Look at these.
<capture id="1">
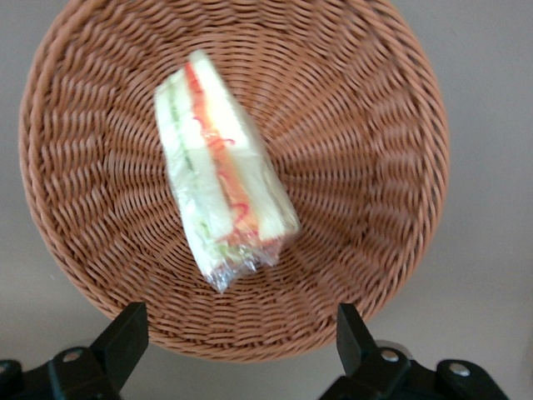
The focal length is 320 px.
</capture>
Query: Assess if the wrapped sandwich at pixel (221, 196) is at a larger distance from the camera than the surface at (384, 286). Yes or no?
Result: no
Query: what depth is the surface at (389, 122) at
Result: roughly 23.2 centimetres
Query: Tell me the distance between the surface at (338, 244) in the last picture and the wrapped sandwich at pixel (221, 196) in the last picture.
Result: roughly 12.9 centimetres
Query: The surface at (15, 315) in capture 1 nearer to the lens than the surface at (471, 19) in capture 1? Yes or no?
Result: no
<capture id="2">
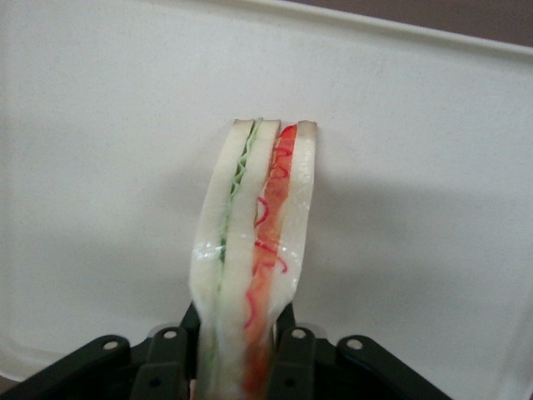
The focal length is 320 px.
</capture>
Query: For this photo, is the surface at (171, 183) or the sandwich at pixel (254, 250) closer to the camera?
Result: the sandwich at pixel (254, 250)
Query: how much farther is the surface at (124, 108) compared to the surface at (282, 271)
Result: roughly 6.3 centimetres
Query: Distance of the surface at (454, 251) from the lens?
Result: roughly 20.0 centimetres
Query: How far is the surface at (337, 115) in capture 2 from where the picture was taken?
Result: roughly 18.5 centimetres
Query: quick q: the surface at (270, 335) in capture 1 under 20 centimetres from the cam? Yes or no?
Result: no
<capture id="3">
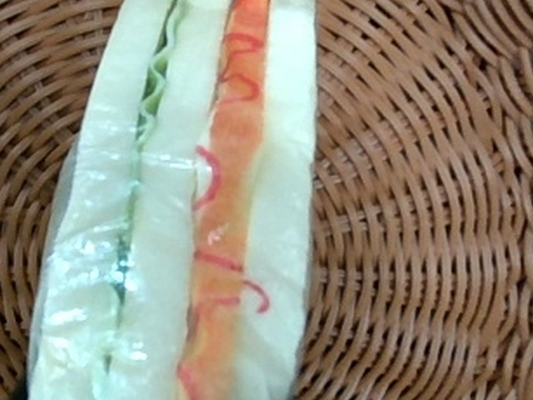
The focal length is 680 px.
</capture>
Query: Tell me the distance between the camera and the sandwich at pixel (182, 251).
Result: roughly 12.9 centimetres
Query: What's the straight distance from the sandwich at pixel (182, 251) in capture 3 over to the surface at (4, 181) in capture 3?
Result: roughly 10.1 centimetres
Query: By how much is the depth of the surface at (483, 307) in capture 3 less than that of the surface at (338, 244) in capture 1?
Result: 5.5 centimetres
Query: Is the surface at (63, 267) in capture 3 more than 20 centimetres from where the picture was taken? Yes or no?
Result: no
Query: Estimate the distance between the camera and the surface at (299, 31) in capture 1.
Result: roughly 23.2 centimetres
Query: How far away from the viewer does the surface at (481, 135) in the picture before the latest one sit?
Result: roughly 18.4 centimetres
